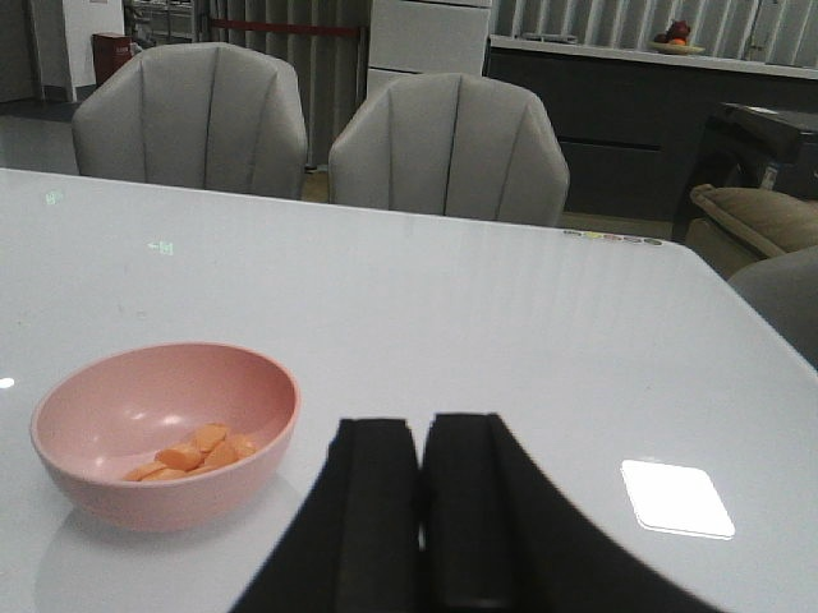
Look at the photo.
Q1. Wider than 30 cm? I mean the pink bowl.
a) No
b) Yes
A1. a)

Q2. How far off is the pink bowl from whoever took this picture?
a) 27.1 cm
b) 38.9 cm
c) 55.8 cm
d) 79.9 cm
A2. b)

